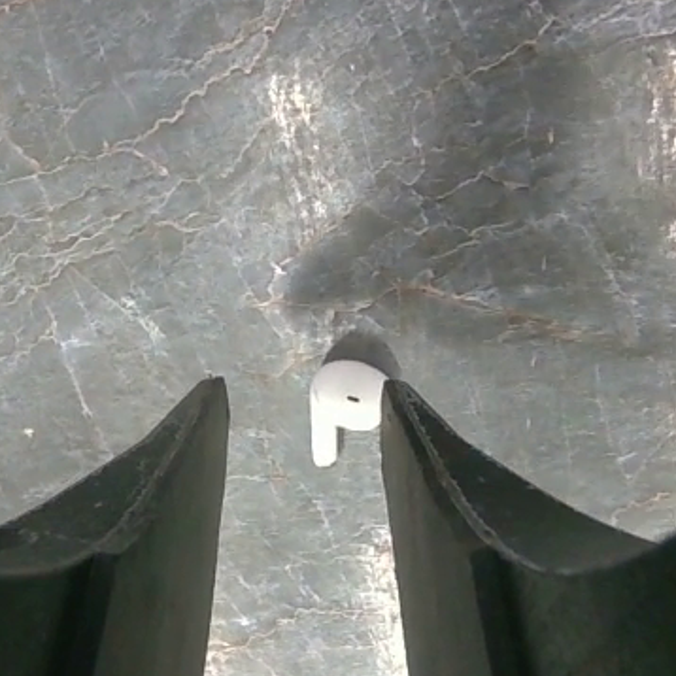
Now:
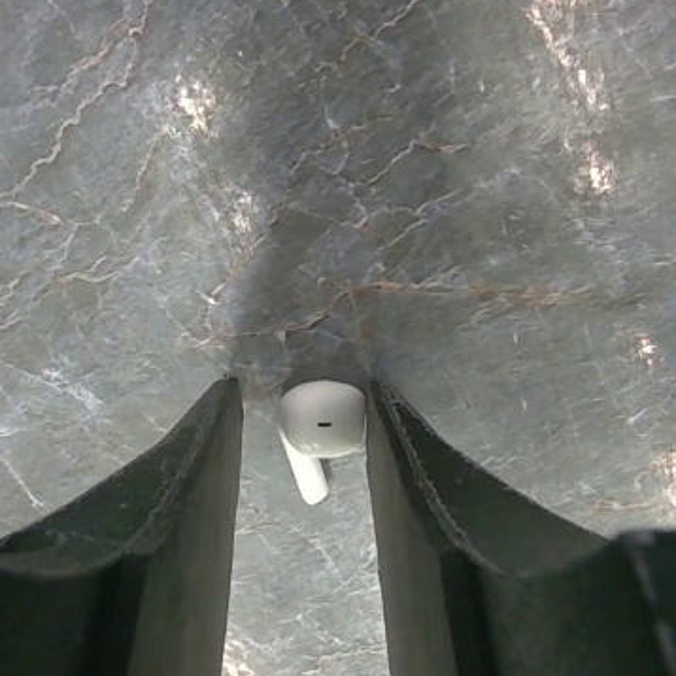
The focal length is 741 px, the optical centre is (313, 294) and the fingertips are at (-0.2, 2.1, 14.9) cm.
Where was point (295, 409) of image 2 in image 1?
[329, 380]
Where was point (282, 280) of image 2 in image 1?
[342, 265]
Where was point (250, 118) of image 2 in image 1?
[347, 122]
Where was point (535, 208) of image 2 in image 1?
[574, 253]
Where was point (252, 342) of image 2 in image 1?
[304, 314]
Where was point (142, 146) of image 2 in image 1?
[252, 126]
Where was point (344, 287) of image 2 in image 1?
[394, 284]
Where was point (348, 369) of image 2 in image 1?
[382, 355]
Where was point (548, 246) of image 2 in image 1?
[579, 288]
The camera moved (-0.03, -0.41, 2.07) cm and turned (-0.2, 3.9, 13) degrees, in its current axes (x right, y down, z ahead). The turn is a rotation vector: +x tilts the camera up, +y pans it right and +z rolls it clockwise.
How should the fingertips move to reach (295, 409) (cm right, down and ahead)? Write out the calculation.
Same point in image 1: (329, 380)
Lens distortion: small
Corrected for the turn = (329, 380) rotated by (0.2, -3.9, -13) degrees = (298, 377)
Shift in y = 377 − 409 = -32 px
Pixels from centre = 377 − 294 = 83 px
Depth = (focal length × move down − pixels from centre × move ahead) / shift = (741 × (-0.41) − 83 × 2.07) / (-32) = (-303.81 − 171.81) / (-32) = -475.62 / (-32) = 14.9 cm
Right of the camera = (x − centre x) × depth / focal length = (295 − 313) × 14.9 / 741 = -0.4 cm
Down from the camera = (y − centre y) × depth / focal length = (409 − 294) × 14.9 / 741 = 2.3 cm
From the fingertips = (right, down, depth) − fingertips = (-0.4, 2.3, 14.9) − (-0.2, 2.1, 14.9) = (-0.2, 0.2, 0.0) cm
If I closed now, would that point be between the fingertips? yes
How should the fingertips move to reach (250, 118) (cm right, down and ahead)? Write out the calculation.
Same point in image 1: (347, 122)
Lens distortion: small
Corrected for the turn = (347, 122) rotated by (0.2, -3.9, -13) degrees = (257, 122)
Shift in x = 257 − 250 = 7 px, too small to triangulate
Depth ≈ 13.0 cm
Right of the camera = (x − centre x) × depth / focal length = (250 − 313) × 13.0 / 741 = -1.1 cm
Down from the camera = (y − centre y) × depth / focal length = (118 − 294) × 13.0 / 741 = -3.1 cm
From the fingertips = (right, down, depth) − fingertips = (-1.1, -3.1, 13.0) − (-0.2, 2.1, 14.9) = (-0.9, -5.2, -1.9) cm
If I closed now, would that point be between the fingertips? no
